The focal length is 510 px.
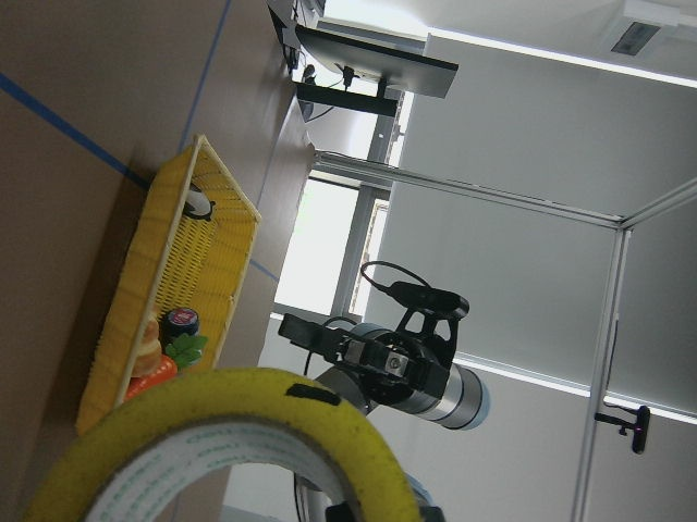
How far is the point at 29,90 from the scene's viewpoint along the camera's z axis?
0.408 meters

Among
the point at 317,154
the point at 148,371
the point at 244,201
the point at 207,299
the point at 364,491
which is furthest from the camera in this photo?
the point at 317,154

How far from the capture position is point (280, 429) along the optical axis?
0.157 metres

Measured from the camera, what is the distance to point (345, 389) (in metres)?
0.556

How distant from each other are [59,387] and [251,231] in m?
0.396

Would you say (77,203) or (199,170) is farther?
(199,170)

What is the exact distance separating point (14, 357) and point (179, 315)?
28.1 cm

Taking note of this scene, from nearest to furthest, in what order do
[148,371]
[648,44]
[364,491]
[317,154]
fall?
[364,491]
[148,371]
[317,154]
[648,44]

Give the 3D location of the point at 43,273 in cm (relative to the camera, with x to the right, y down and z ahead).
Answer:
(-28.8, 1.0, 47.5)

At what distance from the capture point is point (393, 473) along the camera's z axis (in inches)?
6.25

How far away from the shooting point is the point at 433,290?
534 mm

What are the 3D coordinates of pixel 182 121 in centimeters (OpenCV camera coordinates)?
(-22.0, -18.8, 67.0)

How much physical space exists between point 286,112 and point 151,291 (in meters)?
0.676

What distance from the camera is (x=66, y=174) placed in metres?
0.475

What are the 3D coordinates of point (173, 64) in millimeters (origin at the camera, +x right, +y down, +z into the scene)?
(-213, -242, 614)

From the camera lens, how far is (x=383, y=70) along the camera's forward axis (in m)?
1.082

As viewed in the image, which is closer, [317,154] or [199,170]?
[199,170]

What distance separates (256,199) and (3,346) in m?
0.664

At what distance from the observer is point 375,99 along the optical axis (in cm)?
119.9

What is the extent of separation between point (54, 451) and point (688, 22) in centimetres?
278.3

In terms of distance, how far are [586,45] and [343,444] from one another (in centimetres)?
296.3

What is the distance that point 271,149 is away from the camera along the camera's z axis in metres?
1.084
